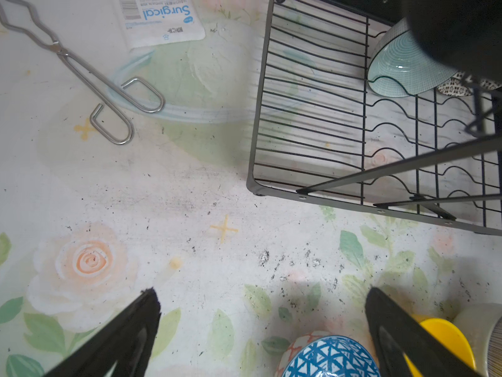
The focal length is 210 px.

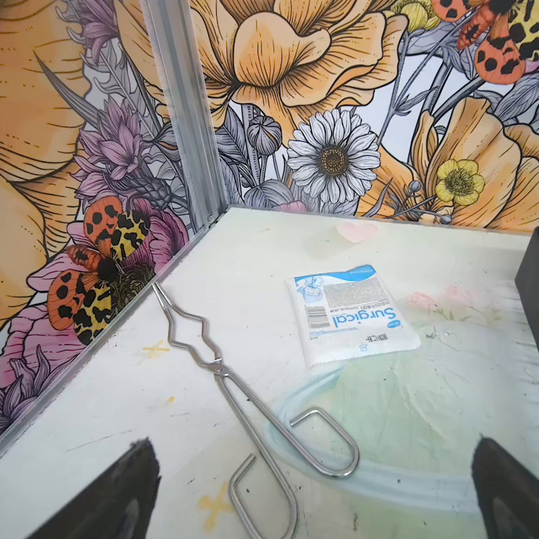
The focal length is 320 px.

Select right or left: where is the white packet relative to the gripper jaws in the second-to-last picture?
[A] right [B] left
[B] left
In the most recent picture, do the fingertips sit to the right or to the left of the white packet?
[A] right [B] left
[B] left
